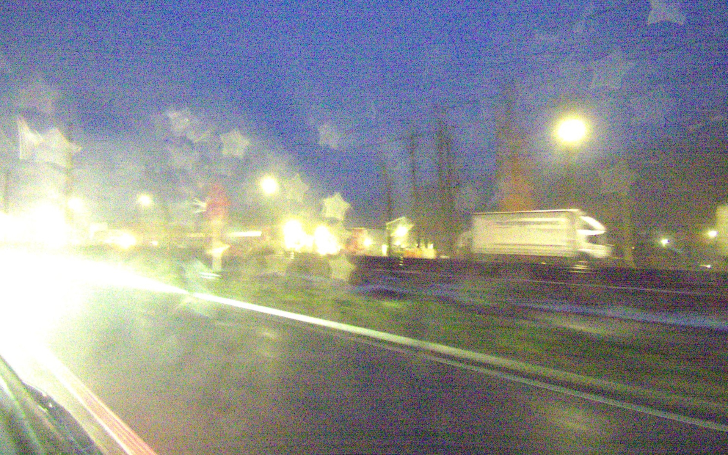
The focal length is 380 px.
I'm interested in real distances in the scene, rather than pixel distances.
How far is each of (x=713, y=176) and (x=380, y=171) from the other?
144 ft

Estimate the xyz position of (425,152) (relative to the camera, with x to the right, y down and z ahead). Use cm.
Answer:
(986, -1043, 5539)

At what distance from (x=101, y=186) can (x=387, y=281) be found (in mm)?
36051

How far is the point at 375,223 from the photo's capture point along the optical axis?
6335 cm

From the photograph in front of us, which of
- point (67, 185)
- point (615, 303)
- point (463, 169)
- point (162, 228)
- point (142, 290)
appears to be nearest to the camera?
point (615, 303)

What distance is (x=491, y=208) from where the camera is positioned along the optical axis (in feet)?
95.5

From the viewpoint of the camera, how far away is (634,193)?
31.8m

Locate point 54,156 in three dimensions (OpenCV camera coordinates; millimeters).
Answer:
(-2187, -491, 2724)

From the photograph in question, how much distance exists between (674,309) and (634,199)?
31.1 m

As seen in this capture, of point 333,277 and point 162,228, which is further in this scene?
point 162,228

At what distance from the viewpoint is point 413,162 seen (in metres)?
63.3

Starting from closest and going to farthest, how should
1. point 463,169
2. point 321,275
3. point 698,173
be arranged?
point 321,275 < point 698,173 < point 463,169

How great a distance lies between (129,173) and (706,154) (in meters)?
48.6

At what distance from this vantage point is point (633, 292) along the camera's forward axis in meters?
7.39

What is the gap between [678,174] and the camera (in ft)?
95.9

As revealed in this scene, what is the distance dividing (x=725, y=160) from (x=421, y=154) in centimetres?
3376

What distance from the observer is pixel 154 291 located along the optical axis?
9.99m

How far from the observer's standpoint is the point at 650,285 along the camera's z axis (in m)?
8.38

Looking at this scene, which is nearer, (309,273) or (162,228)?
(309,273)

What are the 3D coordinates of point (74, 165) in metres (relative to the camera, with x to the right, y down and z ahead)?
(-26.04, -5.41, 34.69)

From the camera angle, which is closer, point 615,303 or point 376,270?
point 615,303

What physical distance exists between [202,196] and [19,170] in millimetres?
8406

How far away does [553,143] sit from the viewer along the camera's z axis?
49.5 meters
